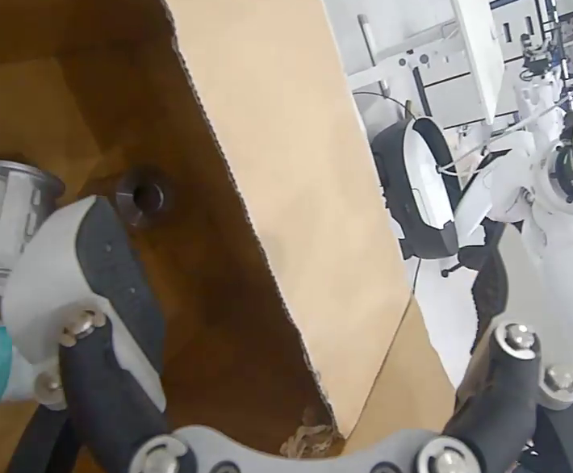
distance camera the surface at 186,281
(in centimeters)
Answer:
30.5 cm
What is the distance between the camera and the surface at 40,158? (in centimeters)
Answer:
23.4 cm
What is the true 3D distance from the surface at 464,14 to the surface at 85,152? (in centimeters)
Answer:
132.9 cm
